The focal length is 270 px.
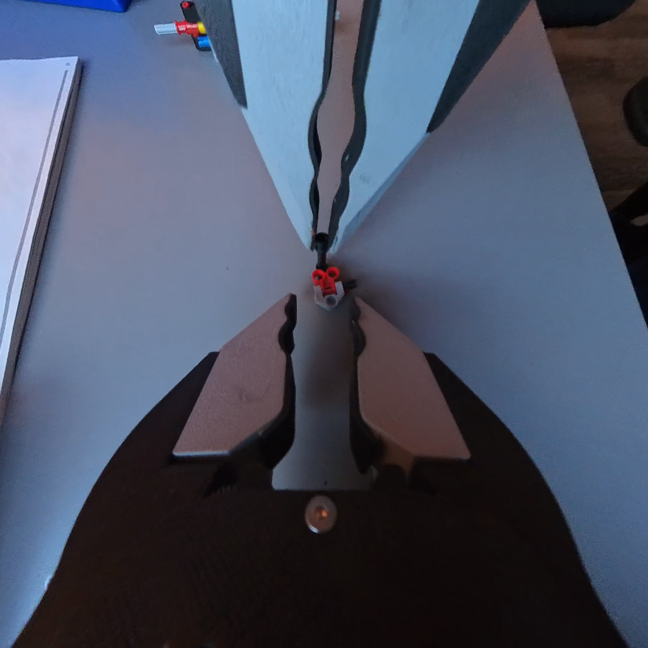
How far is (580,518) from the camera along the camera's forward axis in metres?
0.136

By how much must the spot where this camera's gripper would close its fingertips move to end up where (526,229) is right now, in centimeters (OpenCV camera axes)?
(13.2, -4.6, 2.4)

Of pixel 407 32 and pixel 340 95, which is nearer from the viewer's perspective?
pixel 407 32

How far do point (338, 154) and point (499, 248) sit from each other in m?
0.126

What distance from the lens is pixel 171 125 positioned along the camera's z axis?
0.196m

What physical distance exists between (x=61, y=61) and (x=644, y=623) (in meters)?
0.487

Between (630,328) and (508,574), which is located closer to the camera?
(508,574)

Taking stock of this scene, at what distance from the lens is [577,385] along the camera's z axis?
152 millimetres

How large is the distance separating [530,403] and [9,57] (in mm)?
441

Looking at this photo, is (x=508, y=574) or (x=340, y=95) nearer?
(x=508, y=574)

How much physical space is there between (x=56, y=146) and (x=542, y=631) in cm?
30.7

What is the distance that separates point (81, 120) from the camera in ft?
0.646

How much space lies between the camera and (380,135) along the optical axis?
0.091 metres

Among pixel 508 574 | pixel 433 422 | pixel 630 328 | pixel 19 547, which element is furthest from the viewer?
pixel 630 328

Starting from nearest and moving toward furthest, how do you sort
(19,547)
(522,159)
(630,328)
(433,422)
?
(433,422)
(19,547)
(630,328)
(522,159)

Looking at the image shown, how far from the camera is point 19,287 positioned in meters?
0.160

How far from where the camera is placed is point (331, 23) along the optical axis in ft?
0.231

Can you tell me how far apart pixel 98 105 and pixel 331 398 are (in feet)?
0.881

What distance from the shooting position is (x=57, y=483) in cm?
14.0

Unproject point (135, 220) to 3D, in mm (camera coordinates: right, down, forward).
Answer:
(-123, -68, 177)

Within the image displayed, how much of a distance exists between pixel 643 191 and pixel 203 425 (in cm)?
62.6

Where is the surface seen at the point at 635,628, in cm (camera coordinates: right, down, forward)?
(14.3, 14.0, 12.5)

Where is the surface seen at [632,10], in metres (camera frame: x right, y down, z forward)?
(1.392, -1.412, 1.226)

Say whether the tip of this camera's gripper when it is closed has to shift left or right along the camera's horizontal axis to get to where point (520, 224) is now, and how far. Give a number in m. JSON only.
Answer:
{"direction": "right", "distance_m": 0.128}

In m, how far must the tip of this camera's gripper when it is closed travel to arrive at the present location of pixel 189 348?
0.083

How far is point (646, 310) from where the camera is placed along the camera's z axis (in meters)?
0.190

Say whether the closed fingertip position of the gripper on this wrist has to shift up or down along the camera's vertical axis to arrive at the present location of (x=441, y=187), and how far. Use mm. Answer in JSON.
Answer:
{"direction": "up", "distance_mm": 78}
